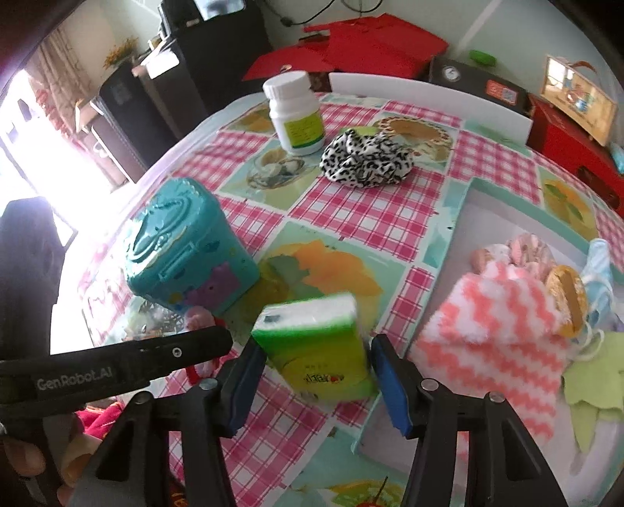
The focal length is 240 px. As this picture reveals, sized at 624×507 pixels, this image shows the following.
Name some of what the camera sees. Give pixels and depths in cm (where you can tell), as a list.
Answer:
- white pill bottle (298,113): 21.5 cm
- white board (429,98): 30.0 cm
- wooden box (577,105)
- shallow tray (464,218): 17.7 cm
- teal case (183,250): 11.8 cm
- leopard-print scrunchie (367,158): 19.4 cm

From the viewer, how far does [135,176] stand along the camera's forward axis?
64.8 cm

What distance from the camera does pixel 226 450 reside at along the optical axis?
0.127 m

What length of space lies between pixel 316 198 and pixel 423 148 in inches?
5.96

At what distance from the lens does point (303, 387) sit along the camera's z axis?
0.116m

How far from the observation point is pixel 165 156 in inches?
14.35

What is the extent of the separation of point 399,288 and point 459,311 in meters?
0.070

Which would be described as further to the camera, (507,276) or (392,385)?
(507,276)

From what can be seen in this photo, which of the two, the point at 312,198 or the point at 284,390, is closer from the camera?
the point at 284,390

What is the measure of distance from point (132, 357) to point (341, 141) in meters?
0.223

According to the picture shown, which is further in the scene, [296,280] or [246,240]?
[246,240]

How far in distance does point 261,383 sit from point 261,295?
69 millimetres

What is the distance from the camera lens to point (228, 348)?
12.8 centimetres

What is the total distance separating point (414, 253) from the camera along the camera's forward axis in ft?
0.579

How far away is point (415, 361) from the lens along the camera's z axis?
0.357 ft

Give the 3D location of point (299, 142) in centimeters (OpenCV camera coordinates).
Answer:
(-1.9, -15.5, 24.8)

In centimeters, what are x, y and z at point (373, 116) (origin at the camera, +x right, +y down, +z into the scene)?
(8.3, -23.1, 28.7)

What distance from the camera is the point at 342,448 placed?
0.396 feet
